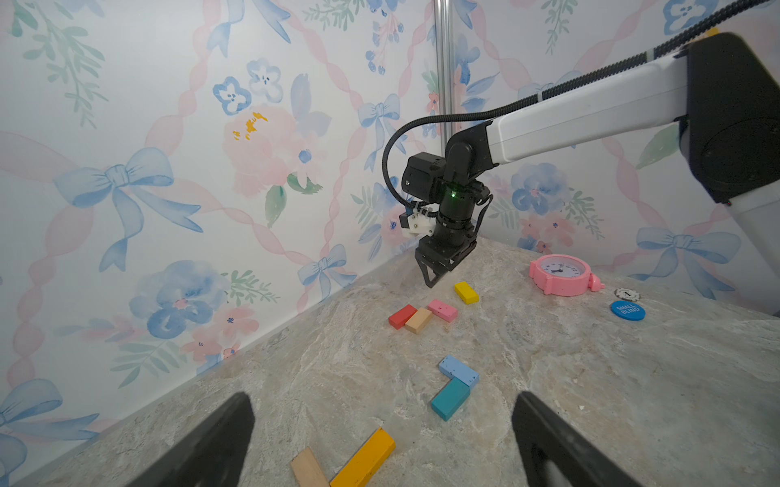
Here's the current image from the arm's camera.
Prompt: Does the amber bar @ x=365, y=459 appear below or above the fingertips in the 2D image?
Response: In the 2D image, the amber bar @ x=365, y=459 is below the fingertips.

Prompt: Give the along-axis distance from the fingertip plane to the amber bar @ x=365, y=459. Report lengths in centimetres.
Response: I'd say 14.0 cm.

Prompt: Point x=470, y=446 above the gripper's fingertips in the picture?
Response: No.

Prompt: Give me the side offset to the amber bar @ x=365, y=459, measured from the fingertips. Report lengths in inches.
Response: Just about 1.0 in left.

